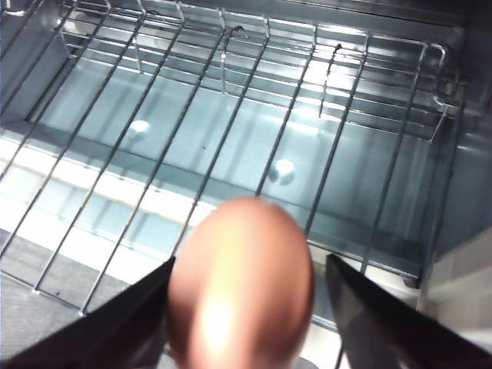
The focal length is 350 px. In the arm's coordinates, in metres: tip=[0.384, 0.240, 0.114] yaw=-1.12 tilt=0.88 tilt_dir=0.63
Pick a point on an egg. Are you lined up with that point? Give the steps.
Egg: at (241, 282)
Where the gripper would land if lowered straight down: (254, 266)
Offset right in the image: about 0.003 m
Offset up in the image: about -0.012 m
Image right, in the arm's axes = (cos(yaw), sin(yaw)) = (cos(-1.12), sin(-1.12)) = (0.436, -0.900)
Image up, in the arm's axes = (-sin(yaw), cos(yaw)) = (0.900, 0.436)
Move = offset right * image right + offset up * image up = 0.003 * (0.436, -0.900) + (-0.012) * (0.900, 0.436) = (-0.009, -0.008) m
New position = tip + move = (0.384, 0.240) + (-0.009, -0.008) = (0.375, 0.232) m
Distance to move = sqrt((-0.009)^2 + (-0.008)^2) = 0.012 m
Lined up (within 0.02 m)? 0.012 < 0.02, so yes
